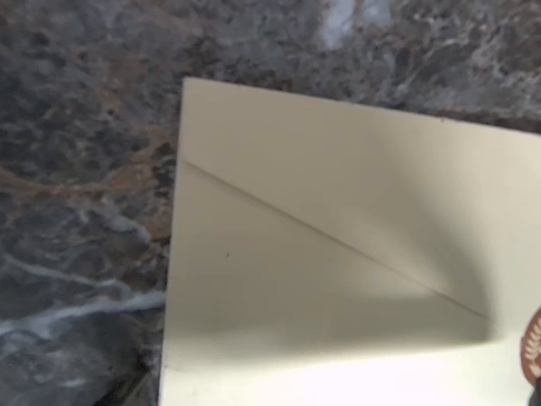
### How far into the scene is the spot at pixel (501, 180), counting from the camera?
0.092 m

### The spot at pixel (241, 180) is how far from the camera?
0.090 m

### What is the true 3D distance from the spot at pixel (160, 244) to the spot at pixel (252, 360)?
0.035 m

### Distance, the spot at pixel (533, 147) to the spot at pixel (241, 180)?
0.073 m

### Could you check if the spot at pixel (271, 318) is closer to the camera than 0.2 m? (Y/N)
Y

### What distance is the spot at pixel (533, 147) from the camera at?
0.090 m

